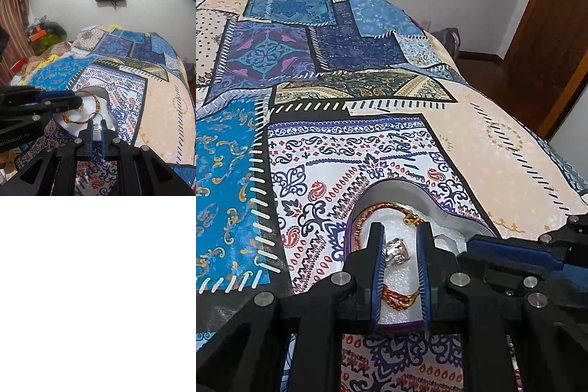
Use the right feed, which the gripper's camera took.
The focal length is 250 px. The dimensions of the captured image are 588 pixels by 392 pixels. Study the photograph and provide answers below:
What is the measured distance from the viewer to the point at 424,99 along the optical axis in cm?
30.4

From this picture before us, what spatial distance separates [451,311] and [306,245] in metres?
0.121

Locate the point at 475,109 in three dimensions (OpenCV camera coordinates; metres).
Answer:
(0.117, -0.119, 0.325)

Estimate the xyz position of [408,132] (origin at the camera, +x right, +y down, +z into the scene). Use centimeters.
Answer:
(1.7, -6.5, 25.6)

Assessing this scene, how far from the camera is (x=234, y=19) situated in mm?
385

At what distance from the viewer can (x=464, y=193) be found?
225mm

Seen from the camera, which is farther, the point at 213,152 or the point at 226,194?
the point at 213,152

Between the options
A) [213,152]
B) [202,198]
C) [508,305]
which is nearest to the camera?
[508,305]

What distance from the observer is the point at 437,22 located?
56.62 inches

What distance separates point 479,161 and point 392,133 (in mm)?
98

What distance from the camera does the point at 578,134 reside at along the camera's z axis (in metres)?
0.937

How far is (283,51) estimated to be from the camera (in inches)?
15.39

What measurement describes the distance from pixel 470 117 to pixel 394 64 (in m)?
0.260

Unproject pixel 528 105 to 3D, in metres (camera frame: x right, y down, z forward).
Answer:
(1.050, -0.669, 1.647)

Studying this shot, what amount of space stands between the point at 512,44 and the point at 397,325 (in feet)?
7.486

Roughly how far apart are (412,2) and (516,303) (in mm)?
1702

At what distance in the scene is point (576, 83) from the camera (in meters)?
0.833

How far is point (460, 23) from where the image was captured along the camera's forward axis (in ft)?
4.899

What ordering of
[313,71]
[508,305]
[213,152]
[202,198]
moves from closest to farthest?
[508,305], [202,198], [213,152], [313,71]

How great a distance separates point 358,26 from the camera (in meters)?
0.533

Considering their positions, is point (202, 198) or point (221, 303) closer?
point (221, 303)

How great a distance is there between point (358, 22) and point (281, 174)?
0.549 m

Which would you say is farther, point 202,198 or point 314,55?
point 314,55
